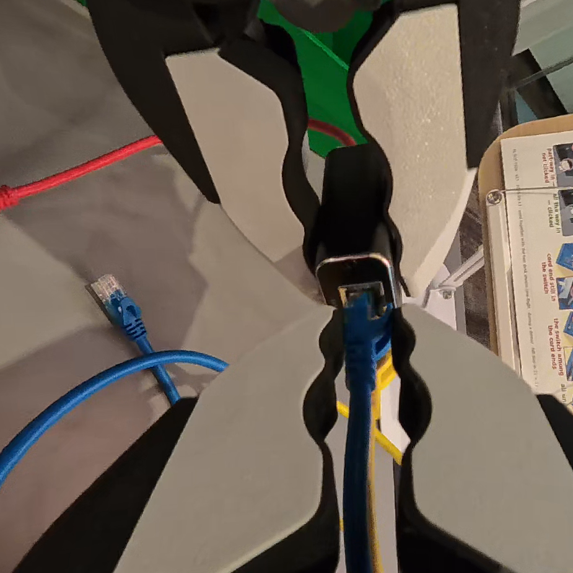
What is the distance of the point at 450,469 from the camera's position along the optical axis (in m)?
0.074

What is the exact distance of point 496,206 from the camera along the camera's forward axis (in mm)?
399

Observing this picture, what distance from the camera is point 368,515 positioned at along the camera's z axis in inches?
4.07

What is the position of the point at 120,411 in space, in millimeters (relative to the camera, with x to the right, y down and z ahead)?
(-92, 75, 301)

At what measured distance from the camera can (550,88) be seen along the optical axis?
13.677ft

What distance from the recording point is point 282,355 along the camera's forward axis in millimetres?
109

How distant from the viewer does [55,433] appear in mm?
275

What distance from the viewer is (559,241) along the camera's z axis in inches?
15.07

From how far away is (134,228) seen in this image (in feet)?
1.105

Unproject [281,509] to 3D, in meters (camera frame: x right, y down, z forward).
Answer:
(0.000, 0.033, 0.071)

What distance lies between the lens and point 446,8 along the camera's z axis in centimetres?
11.4

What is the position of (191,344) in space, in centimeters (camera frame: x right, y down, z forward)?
(-5.9, 4.2, 34.3)
